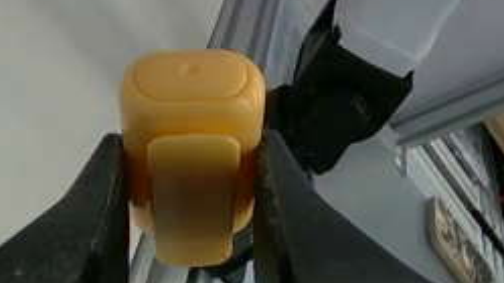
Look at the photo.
how wide is the stubby orange-yellow plastic cap at (191, 104), more than 0.4 inches? Return a boolean.

True

How far is the stubby orange-yellow plastic cap at (191, 104) from me, looking through this camera (inches)? A rough figure will do. Tell me briefly.

The stubby orange-yellow plastic cap at (191, 104) sits 5 inches from the camera.

